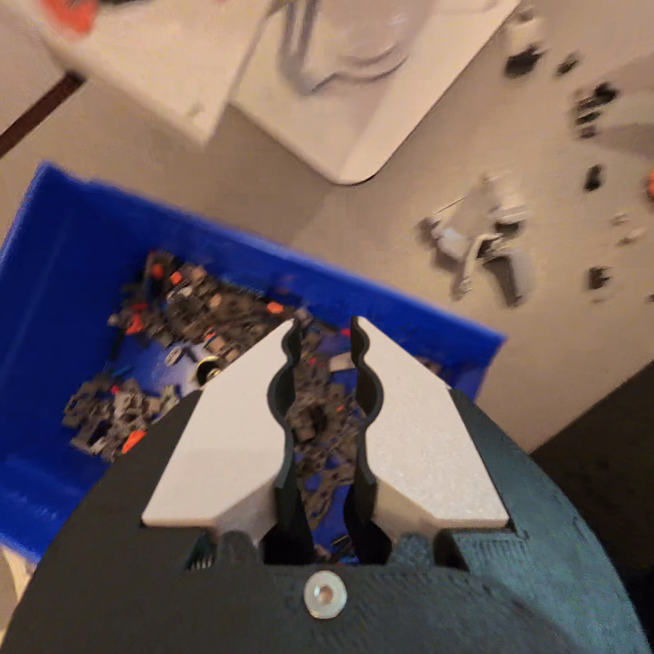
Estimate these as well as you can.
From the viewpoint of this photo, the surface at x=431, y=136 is 11.7 inches away.
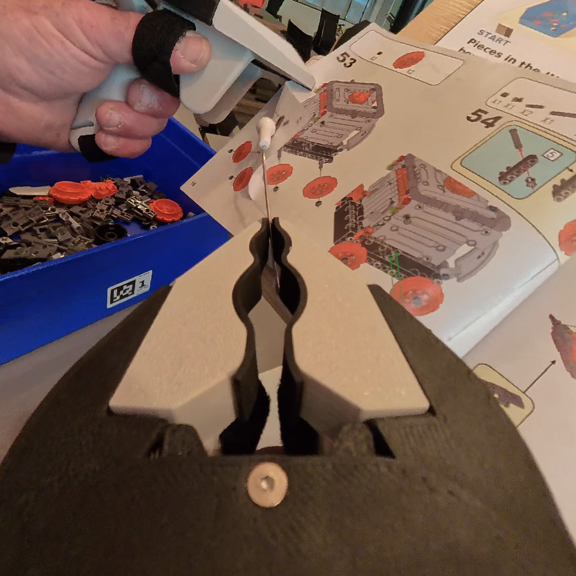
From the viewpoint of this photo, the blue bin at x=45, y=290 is 8.3 inches away.
